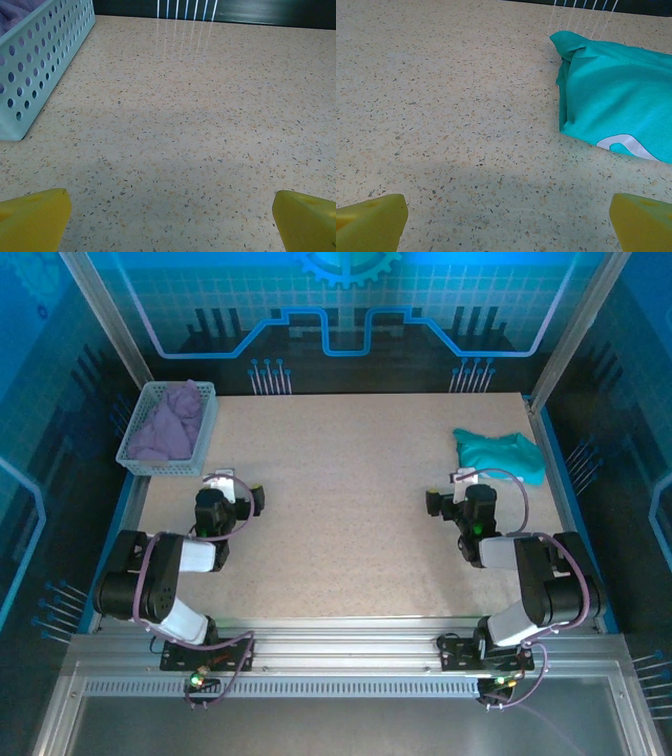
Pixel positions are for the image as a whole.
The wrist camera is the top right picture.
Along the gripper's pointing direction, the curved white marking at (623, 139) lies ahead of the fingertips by 8.1 centimetres.
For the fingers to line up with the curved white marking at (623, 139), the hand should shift 9.8 centimetres right.
